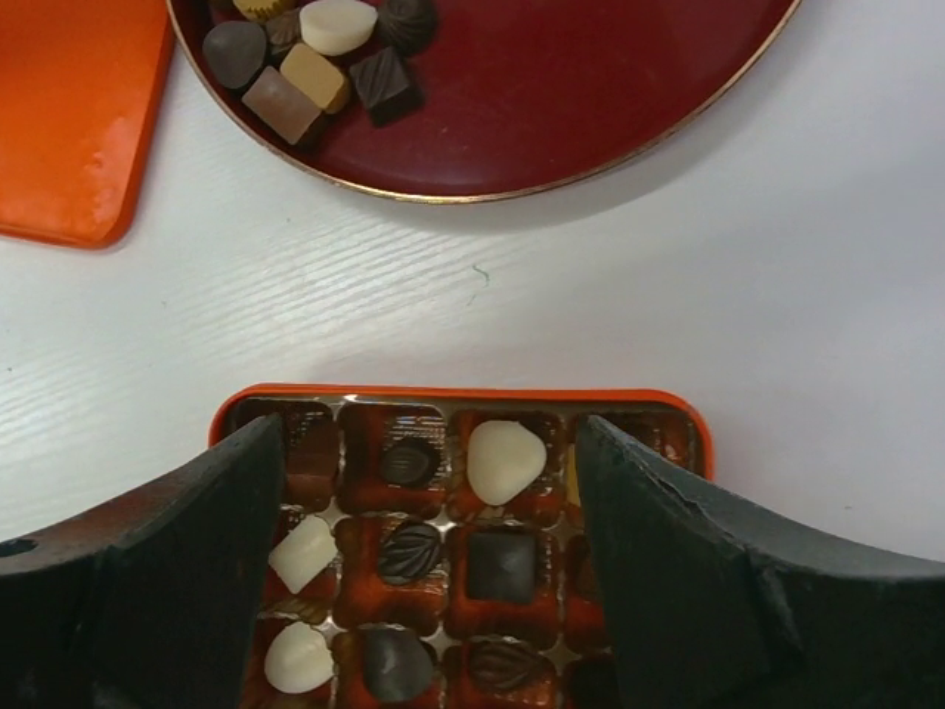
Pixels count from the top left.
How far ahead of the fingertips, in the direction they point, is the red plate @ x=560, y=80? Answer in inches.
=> 7.5 inches
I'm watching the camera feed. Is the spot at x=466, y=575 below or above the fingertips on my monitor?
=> below
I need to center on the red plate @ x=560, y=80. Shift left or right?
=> right
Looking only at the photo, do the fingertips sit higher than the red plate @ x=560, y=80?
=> no
